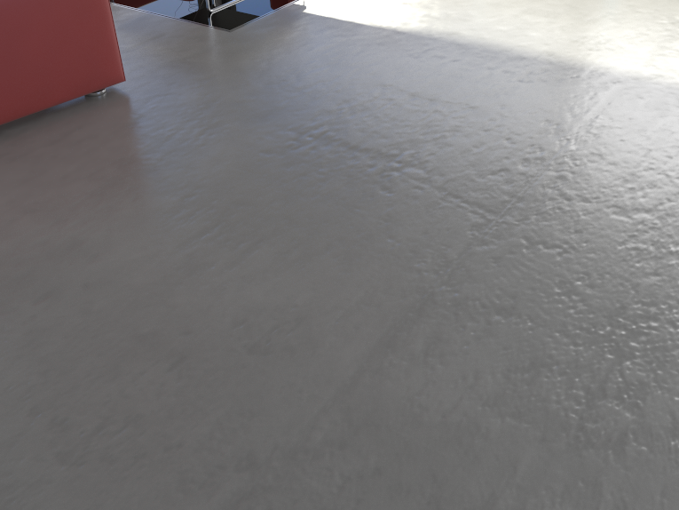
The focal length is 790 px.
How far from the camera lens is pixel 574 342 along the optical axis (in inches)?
97.2

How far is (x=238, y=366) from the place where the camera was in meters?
2.44

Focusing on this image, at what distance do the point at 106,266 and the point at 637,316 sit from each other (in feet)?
6.13

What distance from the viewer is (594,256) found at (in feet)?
9.31

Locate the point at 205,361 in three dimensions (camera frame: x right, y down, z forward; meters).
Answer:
(-0.42, 0.33, 2.46)

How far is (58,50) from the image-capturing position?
3.83 metres

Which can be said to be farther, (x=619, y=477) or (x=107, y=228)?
(x=107, y=228)

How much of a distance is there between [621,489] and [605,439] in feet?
0.55

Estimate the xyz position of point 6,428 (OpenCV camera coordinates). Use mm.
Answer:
(-946, 494, 2265)

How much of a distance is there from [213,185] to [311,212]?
1.58 ft

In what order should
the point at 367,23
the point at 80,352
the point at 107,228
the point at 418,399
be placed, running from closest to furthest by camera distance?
the point at 418,399, the point at 80,352, the point at 107,228, the point at 367,23

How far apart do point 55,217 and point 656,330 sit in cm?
229

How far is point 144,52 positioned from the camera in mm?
4609

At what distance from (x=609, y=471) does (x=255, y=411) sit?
0.99 m

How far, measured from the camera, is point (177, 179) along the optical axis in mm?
3399

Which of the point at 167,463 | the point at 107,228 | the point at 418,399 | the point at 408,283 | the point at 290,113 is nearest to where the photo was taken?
the point at 167,463

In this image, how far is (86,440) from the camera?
7.28 feet

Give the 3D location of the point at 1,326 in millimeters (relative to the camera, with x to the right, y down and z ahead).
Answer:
(-1117, 236, 2637)

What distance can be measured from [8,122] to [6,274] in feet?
4.04

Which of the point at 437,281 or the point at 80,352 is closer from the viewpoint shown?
the point at 80,352

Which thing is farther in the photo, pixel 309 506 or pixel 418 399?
pixel 418 399

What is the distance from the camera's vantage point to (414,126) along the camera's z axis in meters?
3.73

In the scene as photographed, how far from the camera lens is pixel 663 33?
15.2ft
